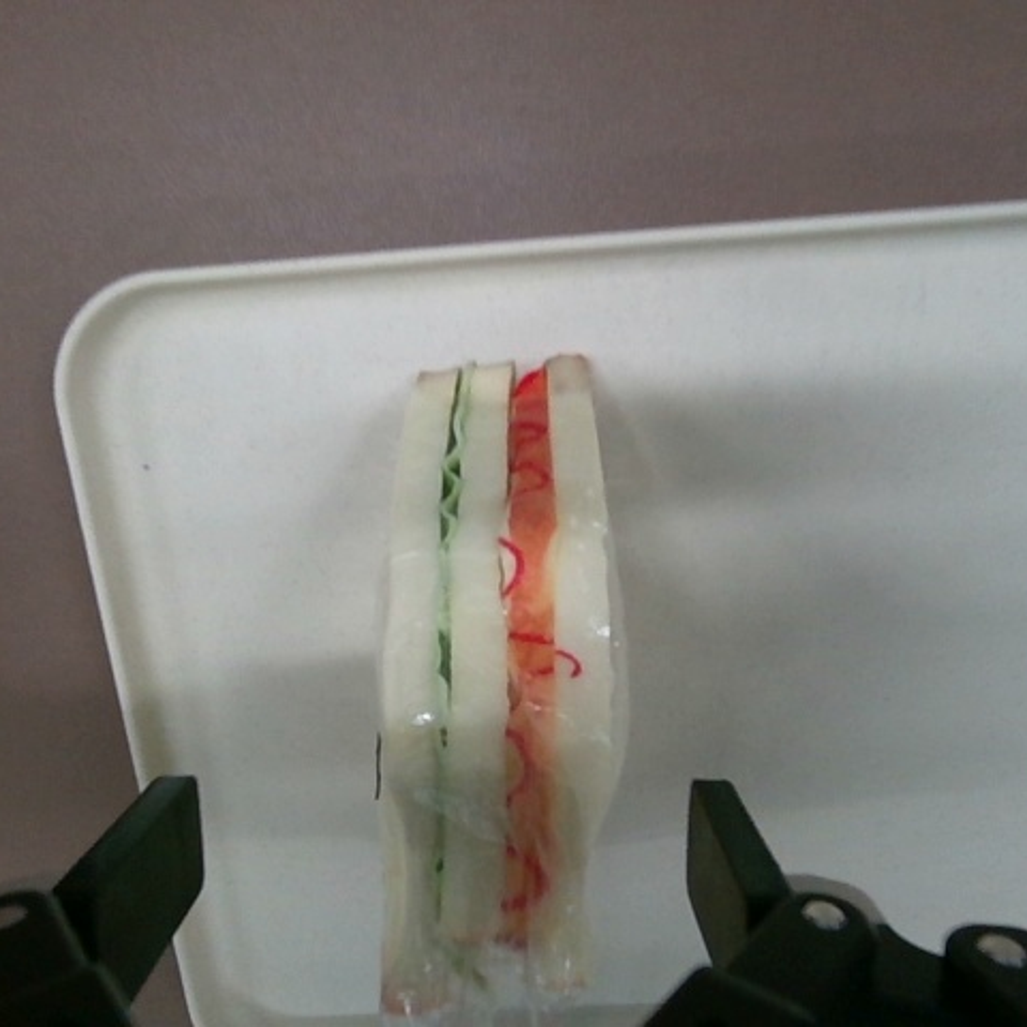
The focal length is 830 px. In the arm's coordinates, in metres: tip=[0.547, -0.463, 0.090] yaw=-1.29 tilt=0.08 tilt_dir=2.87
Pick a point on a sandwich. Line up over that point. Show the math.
Sandwich: at (503, 709)
Where the gripper would land: (451, 790)
Offset right in the picture ≈ 0.010 m
Offset up in the picture ≈ 0.016 m
Picture right, in the arm's axes = (cos(yaw), sin(yaw)) = (cos(-1.29), sin(-1.29)) = (0.277, -0.961)
Picture up, in the arm's axes = (-sin(yaw), cos(yaw)) = (0.961, 0.277)
Move = offset right * picture right + offset up * picture up = 0.010 * (0.277, -0.961) + 0.016 * (0.961, 0.277) = (0.018, -0.005) m
Target = tip + move = (0.547, -0.463) + (0.018, -0.005) = (0.565, -0.468) m
Distance to move = sqrt(0.018^2 + (-0.005)^2) = 0.019 m
Lined up before the move (within 0.02 m)? 0.019 < 0.02, so yes
